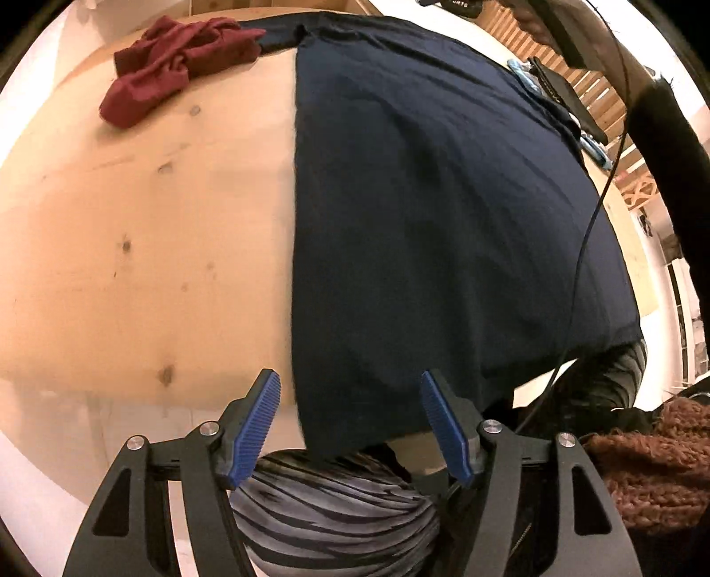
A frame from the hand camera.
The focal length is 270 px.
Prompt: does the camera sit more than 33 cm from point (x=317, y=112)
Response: Nope.

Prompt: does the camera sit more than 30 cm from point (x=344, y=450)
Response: Nope.

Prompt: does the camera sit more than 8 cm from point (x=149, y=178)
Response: Yep.

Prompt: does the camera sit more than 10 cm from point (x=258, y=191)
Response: Yep.

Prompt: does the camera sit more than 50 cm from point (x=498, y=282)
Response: Nope.

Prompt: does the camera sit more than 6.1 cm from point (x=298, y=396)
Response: Yep.

